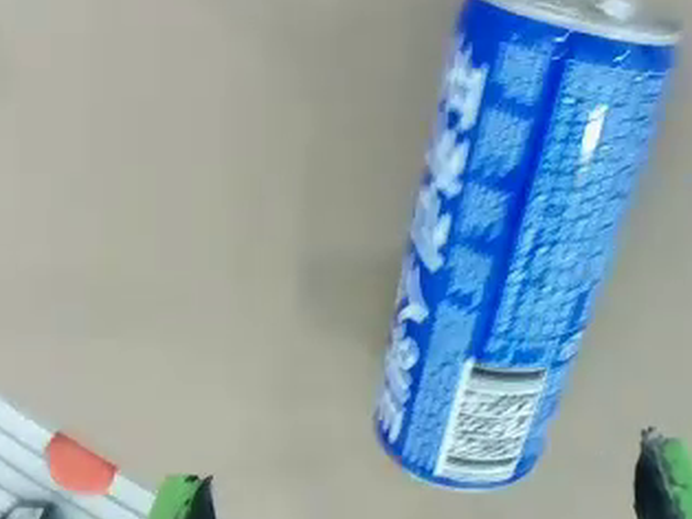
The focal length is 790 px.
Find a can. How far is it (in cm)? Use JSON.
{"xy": [526, 234], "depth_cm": 17.9}
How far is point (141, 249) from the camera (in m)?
0.248
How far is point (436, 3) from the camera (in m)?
0.205
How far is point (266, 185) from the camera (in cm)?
23.5
